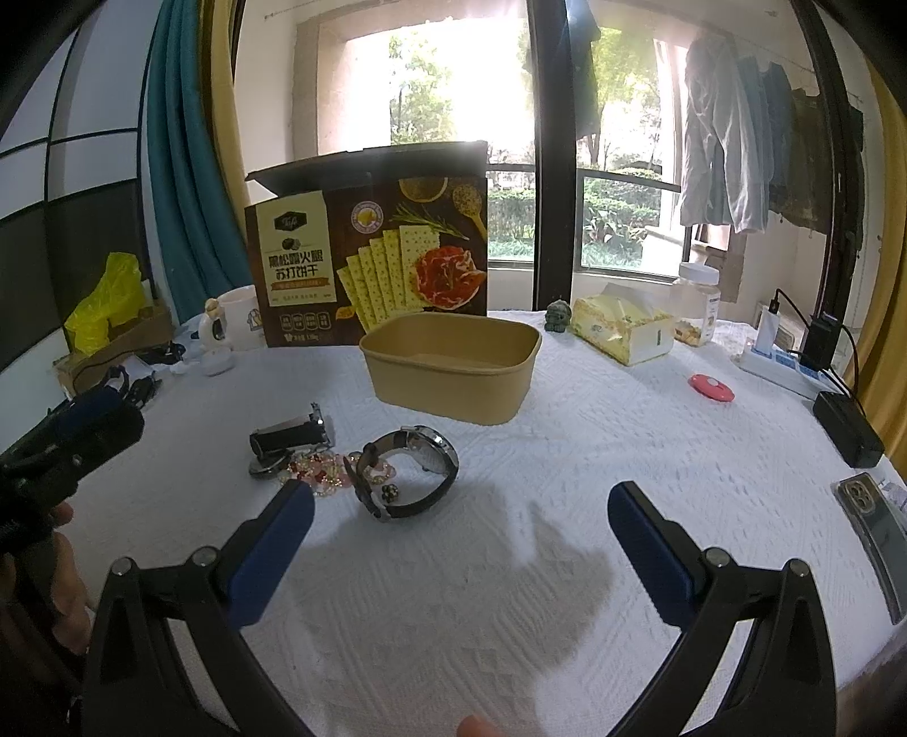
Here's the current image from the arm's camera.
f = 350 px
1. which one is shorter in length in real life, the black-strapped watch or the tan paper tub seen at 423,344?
black-strapped watch
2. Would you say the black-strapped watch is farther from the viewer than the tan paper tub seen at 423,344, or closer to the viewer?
closer
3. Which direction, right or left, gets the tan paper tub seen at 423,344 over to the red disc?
right
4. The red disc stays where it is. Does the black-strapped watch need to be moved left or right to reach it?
right
